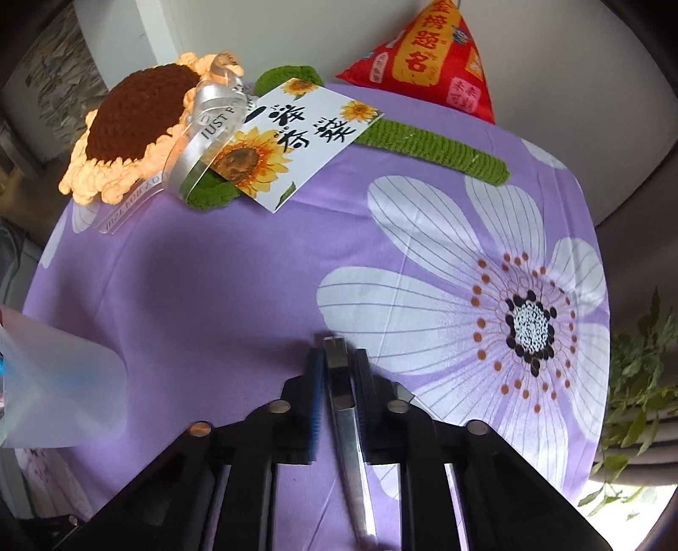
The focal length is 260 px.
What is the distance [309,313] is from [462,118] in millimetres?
237

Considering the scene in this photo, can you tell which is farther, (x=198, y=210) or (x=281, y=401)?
(x=198, y=210)

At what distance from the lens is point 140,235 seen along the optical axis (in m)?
0.154

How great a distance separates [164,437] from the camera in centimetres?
11.0

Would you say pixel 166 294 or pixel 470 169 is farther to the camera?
pixel 470 169

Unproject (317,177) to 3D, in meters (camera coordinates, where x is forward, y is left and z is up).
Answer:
(0.166, 0.013, 0.076)

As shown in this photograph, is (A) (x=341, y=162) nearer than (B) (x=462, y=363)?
No

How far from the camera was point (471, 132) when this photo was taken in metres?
0.189

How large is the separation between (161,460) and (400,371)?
11.2 cm

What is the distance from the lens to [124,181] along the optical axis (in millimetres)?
134

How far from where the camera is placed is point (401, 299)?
139mm

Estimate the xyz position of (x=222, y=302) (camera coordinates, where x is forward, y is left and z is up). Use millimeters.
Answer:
(138, 64, -7)

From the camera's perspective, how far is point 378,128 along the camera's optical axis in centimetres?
15.6

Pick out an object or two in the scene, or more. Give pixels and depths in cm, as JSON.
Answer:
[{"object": "metal utility knife", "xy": [345, 424], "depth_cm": 11.5}]

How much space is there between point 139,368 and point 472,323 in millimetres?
202

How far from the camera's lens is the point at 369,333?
0.133 meters

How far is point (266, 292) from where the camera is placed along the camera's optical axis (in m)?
0.140

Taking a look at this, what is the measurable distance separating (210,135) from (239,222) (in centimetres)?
6.0
